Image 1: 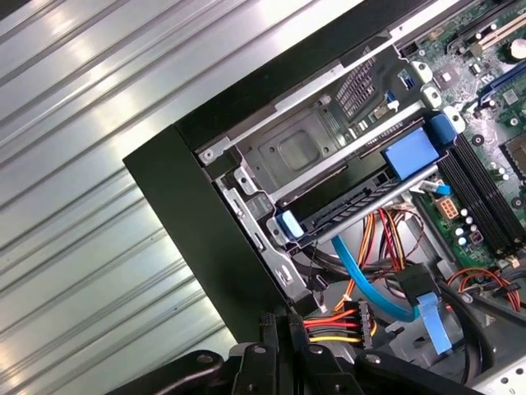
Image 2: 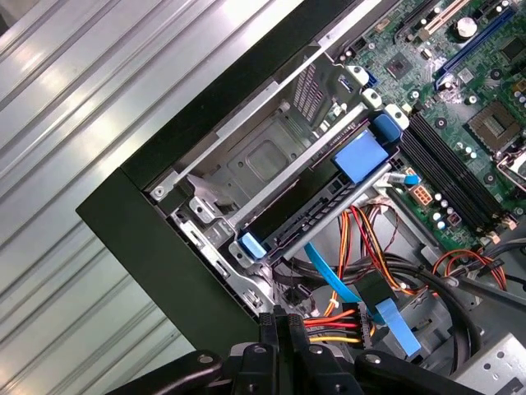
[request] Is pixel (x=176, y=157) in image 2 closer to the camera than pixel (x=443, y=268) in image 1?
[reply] yep
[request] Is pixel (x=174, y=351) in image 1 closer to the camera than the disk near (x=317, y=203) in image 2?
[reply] nope
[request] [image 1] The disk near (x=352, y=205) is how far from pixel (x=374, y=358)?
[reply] approximately 10.7 centimetres
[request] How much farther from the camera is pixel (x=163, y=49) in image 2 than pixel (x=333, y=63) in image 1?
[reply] 17.6 centimetres
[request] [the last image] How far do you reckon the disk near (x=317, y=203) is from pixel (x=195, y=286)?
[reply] approximately 8.5 centimetres
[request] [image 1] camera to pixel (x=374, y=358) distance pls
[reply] approximately 10.5 centimetres
